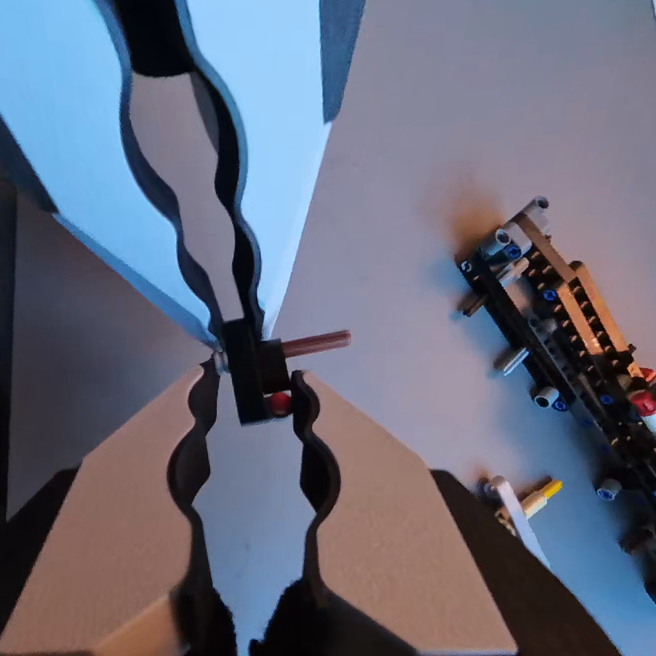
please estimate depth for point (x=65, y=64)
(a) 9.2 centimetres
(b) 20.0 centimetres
a
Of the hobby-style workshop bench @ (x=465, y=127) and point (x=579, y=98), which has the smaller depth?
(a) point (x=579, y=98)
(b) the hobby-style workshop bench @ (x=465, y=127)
b
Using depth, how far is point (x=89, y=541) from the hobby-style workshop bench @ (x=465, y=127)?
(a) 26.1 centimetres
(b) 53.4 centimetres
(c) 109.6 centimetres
a
